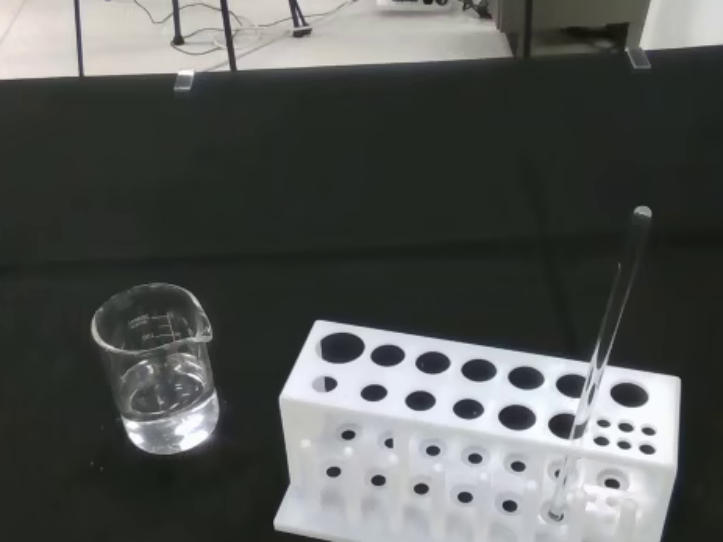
Prompt: How much distance lies between the rod at (606, 333) and the surface at (281, 505), point to point (centimetres)? Leave out the unit.
Response: 24.8

Prompt: How much distance lies between the surface at (442, 19) and the surface at (502, 322), point to point (centimetres)? Leave out the unit.
Response: 229.0

Prompt: How much distance lies between the surface at (66, 375) and the surface at (648, 94), point to point (centimetres)? Leave out the unit.
Response: 64.3

Prompt: How much distance lies between the surface at (690, 180) and the surface at (114, 516), point to point (centimetres)? Leave out the unit.
Response: 57.7

Prompt: What's the camera's distance to the rod at (606, 333) (centimetres)? Leave out the unit.
Response: 46.9

Prompt: I'm trying to figure out if the surface at (442, 19) or the surface at (648, 94) is closer to the camera. Which?
Response: surface at (648, 94)

Prompt: the depth at the surface at (66, 375) (centimetres)? Leave out the unit.
Response: 71.0

Prompt: I'd like to know which is nearer the camera: the surface at (114, 516) or the surface at (690, 180).
Response: surface at (114, 516)

